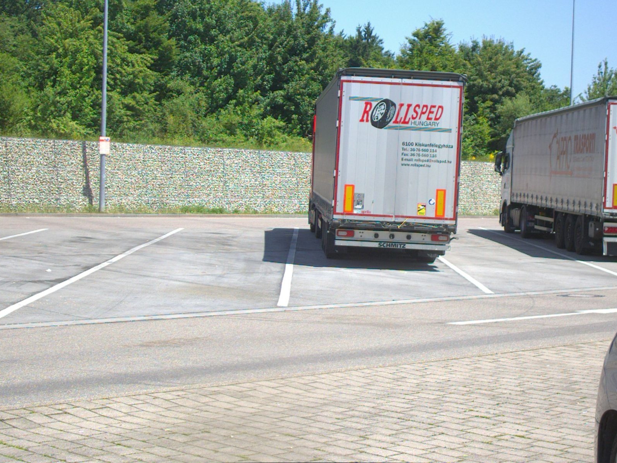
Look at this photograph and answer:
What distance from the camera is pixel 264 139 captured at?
57.4m

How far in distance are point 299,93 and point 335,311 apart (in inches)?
1628

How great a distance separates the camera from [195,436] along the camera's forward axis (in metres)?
7.74

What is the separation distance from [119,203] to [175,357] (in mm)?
36846

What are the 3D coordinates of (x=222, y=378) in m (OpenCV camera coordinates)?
(-0.70, 1.20, 10.85)

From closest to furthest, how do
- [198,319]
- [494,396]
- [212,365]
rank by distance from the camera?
1. [494,396]
2. [212,365]
3. [198,319]

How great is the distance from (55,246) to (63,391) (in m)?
19.6

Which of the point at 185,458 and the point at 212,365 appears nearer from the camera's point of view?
the point at 185,458

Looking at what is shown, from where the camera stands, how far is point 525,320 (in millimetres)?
17264

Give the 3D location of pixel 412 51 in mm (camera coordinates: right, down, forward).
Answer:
(5586, -9648, 71116)

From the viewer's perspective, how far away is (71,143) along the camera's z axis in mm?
47801

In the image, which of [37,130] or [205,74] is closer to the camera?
[37,130]

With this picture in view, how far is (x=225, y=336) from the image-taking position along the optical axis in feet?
48.1

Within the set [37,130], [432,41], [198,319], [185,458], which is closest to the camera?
[185,458]

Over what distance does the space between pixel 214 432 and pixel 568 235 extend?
31.0 metres

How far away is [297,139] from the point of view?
58.6m

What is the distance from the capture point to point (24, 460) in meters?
7.00

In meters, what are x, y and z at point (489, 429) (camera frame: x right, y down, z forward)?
(1.14, 1.24, 8.35)

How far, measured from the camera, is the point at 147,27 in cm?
5514

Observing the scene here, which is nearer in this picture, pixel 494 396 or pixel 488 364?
pixel 494 396

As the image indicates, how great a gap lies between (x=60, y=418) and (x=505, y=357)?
4868 millimetres

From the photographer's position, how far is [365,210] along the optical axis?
26612mm

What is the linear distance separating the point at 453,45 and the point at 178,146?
2339 centimetres
